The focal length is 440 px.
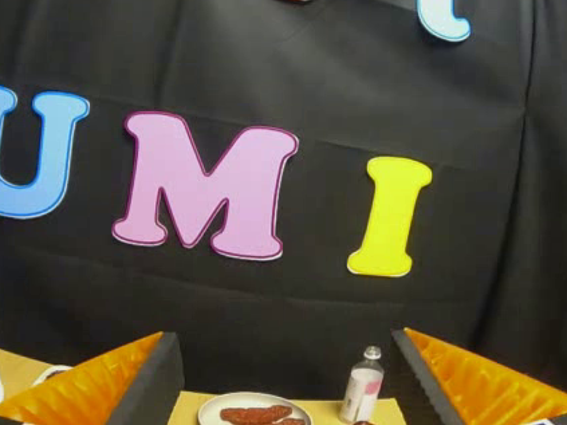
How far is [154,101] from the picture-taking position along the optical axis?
2.653ft

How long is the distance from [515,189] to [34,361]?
48.06 inches

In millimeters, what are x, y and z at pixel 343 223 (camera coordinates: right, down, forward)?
(128, 28, 909)

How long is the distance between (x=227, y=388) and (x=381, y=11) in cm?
105.8

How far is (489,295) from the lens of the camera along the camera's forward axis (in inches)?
39.69

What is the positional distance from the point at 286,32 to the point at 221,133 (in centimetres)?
28.8

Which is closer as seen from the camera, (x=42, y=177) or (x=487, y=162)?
(x=42, y=177)

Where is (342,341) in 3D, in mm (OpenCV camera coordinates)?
(133, 341, 944)

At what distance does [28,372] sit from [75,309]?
20.3cm

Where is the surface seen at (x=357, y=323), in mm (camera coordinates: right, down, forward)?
(166, 293, 945)

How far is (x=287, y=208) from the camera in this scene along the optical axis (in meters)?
0.884

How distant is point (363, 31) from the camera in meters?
0.880

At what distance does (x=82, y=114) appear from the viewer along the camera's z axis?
2.558 ft

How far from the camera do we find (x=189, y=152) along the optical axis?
2.727ft

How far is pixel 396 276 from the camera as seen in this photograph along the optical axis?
3.114 ft

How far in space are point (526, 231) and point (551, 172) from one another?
6.99 inches

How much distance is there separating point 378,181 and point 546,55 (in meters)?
0.647

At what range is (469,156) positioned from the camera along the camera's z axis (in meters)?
0.952

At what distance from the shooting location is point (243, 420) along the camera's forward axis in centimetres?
69.1
